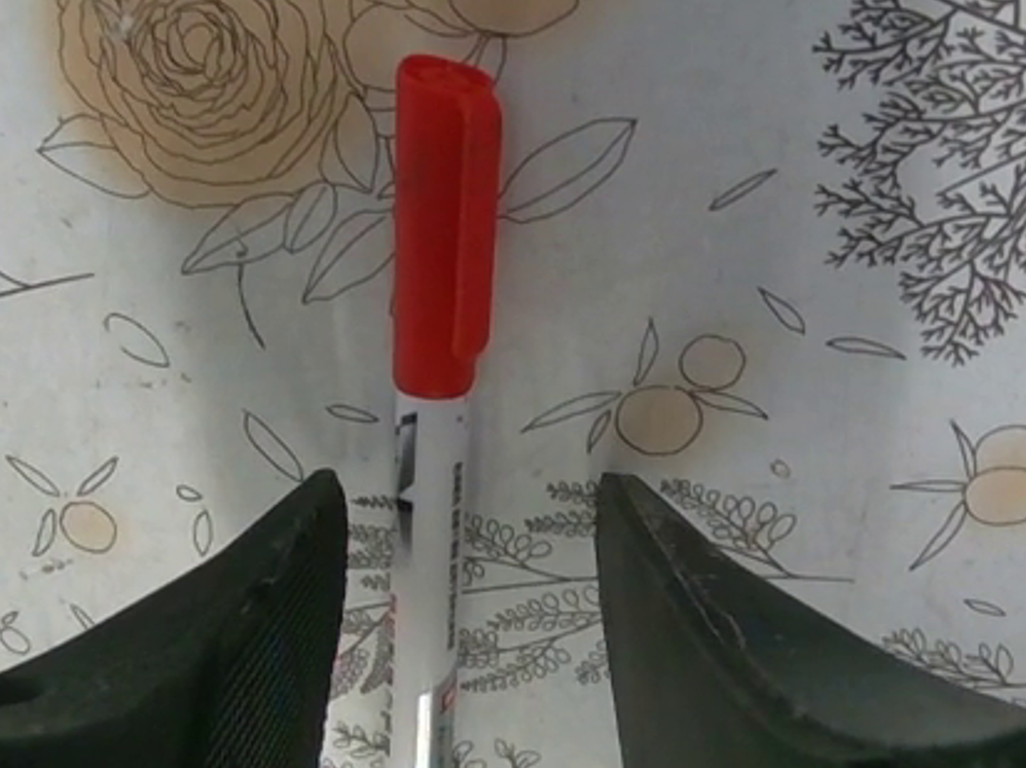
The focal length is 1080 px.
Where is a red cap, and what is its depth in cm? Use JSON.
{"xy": [443, 90], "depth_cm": 12.6}
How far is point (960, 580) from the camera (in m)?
0.15
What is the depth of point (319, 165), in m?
0.14
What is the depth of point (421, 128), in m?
0.13
